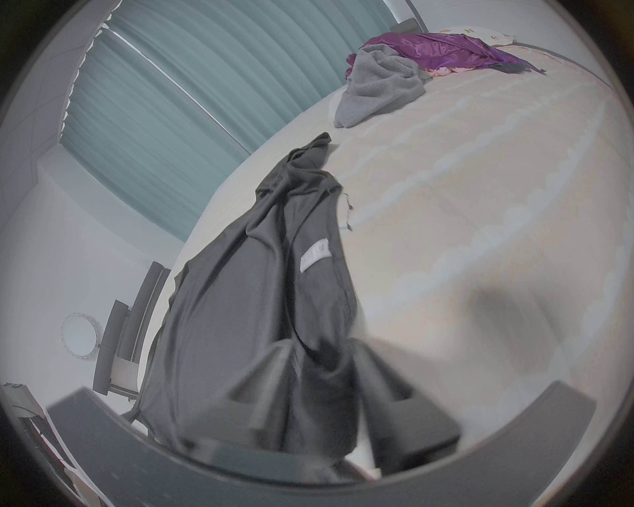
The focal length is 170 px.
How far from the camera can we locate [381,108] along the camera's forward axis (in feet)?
0.70

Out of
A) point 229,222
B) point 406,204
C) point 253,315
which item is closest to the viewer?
point 406,204

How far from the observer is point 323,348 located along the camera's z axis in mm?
97

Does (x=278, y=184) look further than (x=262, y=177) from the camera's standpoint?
No

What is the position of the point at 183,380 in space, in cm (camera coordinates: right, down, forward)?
(-19.1, 18.1, 16.9)

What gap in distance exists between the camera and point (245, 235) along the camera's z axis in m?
0.26

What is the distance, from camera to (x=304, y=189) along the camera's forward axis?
21.3 centimetres

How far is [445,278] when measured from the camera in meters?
0.08

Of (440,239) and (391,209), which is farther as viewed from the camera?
(391,209)

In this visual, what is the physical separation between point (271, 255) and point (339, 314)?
0.10 meters

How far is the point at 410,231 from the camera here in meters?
0.11

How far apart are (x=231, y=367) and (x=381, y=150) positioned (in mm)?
280

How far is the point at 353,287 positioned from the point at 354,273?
0.036 ft

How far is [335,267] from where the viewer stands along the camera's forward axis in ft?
0.43

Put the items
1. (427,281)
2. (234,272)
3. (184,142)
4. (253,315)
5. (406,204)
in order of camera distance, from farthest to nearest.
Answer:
(184,142) > (234,272) > (253,315) > (406,204) > (427,281)

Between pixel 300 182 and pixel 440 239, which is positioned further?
pixel 300 182

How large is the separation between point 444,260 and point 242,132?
1.68 metres

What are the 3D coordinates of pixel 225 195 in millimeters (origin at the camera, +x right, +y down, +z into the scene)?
(-411, -261, 689)

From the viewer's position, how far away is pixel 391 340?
0.276ft

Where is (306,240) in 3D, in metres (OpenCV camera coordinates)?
(-0.010, -0.013, 0.168)

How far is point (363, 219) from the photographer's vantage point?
0.14 metres

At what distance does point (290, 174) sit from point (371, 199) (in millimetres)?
109

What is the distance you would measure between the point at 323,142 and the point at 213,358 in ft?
1.06
